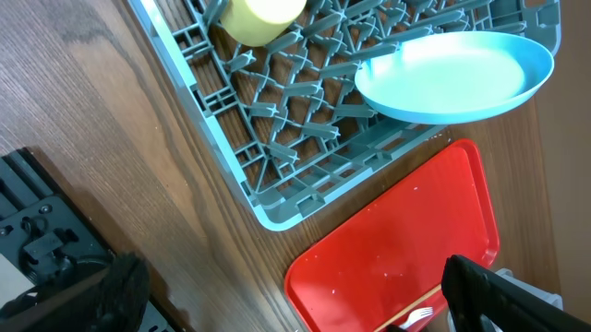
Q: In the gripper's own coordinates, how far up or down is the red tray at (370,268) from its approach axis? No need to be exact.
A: 12 inches down.
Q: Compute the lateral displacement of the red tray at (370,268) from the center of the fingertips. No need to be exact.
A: 5 inches to the right.
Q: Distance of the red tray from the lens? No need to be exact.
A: Approximately 19 inches.
